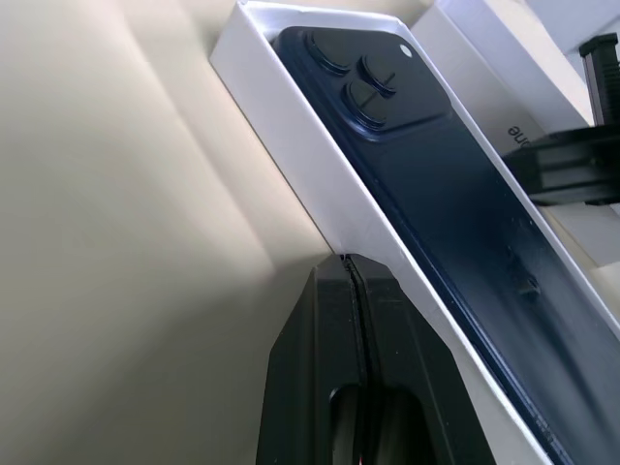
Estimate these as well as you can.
**Work out how far the spot at pixel (287, 172) is from the camera's viewpoint. [inches]**
The spot at pixel (287, 172) lies at roughly 4 inches from the camera.

**Compute the depth of the white box at pixel (310, 165) in camera coordinates. [inches]**
In camera coordinates, the white box at pixel (310, 165) has a depth of 4 inches.

**How far is the spot at pixel (518, 415) located from the white box at pixel (310, 165)? [inches]**
The distance separating the spot at pixel (518, 415) and the white box at pixel (310, 165) is roughly 3 inches.

**What's the camera depth reading for the spot at pixel (545, 407)? [inches]**
From the viewpoint of this photo, the spot at pixel (545, 407) is 4 inches away.

**Check whether the spot at pixel (317, 142) lies at a greater depth than the spot at pixel (473, 127).**
nope

